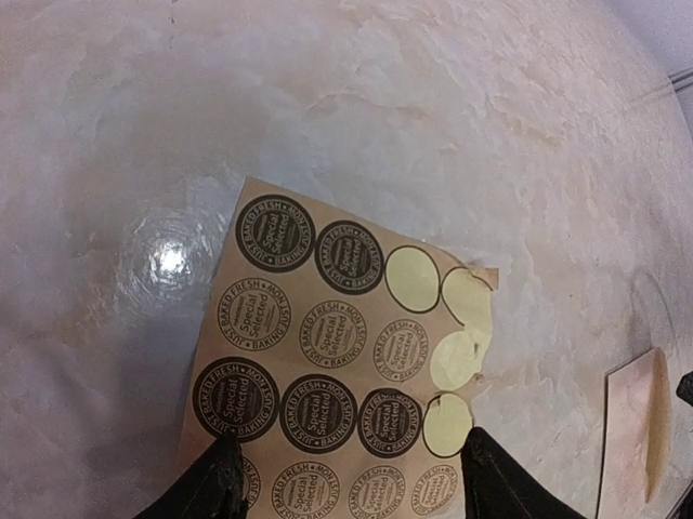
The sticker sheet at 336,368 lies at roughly 13.0 cm from the camera.
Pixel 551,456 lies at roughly 17.5 cm from the camera.
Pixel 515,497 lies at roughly 6.0 cm from the camera.
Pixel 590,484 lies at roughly 19.1 cm from the camera.
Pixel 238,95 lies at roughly 13.1 cm from the camera.
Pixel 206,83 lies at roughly 12.6 cm from the camera.
